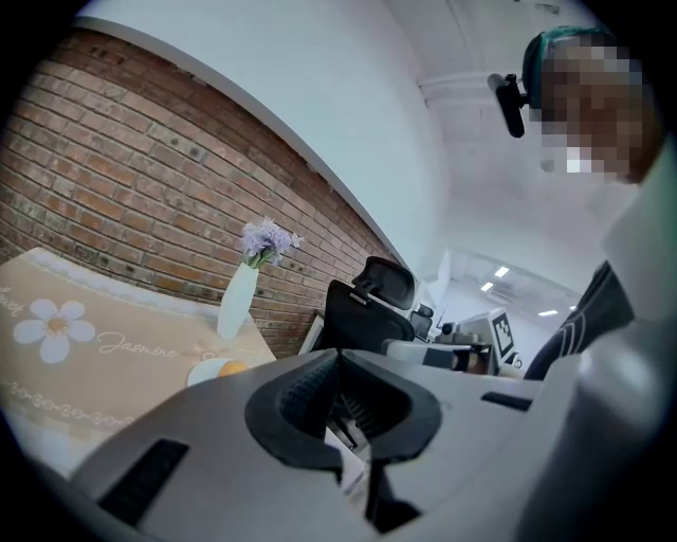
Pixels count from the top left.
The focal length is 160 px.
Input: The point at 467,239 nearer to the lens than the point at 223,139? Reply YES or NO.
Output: NO
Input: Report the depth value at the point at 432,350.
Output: About 15.3 centimetres from the camera.
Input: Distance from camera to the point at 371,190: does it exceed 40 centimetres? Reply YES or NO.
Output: YES
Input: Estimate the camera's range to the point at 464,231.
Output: It's roughly 201.8 centimetres from the lens.
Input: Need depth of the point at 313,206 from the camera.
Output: 80.0 centimetres or so.
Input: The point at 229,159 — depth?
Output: About 46.0 centimetres.
